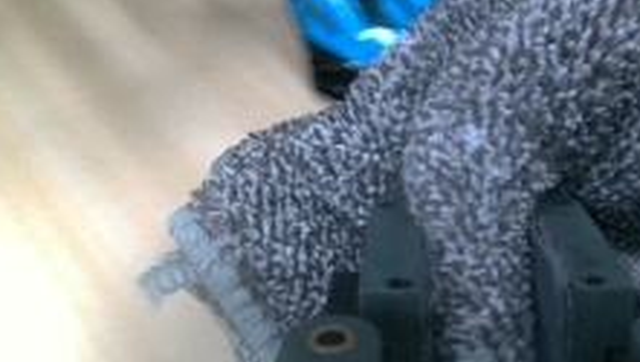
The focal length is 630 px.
(1) Determine whether pixel (291, 195) is positioned at a distance of less than 0.2 m from the camera.
Solution: yep
(2) What is the depth value of pixel (499, 334)?
Solution: 0.078 m
(3) Determine whether pixel (325, 160) or pixel (183, 152) is closer to the camera.
Solution: pixel (325, 160)
